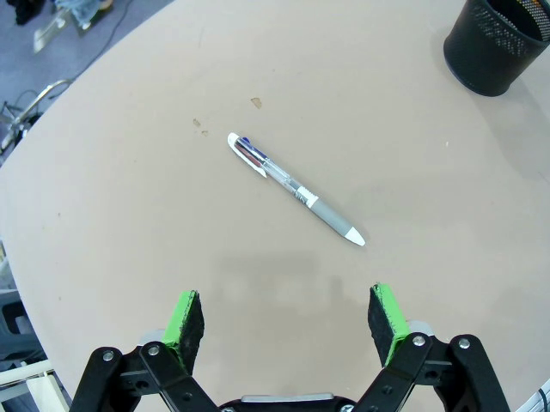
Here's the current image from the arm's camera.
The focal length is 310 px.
The surface at (135, 262) appears at a camera distance of 26.4cm.
Relative to the camera, the silver-white pen located at (296, 190) sits at a depth of 24.3cm.
The surface at (524, 90) lies at roughly 22.8cm from the camera.
